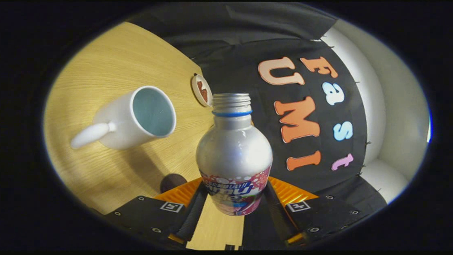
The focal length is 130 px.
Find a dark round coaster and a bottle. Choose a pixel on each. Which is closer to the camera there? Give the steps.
Dark round coaster: at (173, 180), depth ≈ 25.7 cm
Bottle: at (234, 149), depth ≈ 9.2 cm
Depths: 9.2 < 25.7
Answer: bottle
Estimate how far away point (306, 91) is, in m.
0.750
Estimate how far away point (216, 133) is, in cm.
9.9
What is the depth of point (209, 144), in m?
0.098
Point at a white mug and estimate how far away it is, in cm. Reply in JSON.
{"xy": [130, 120], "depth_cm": 10.3}
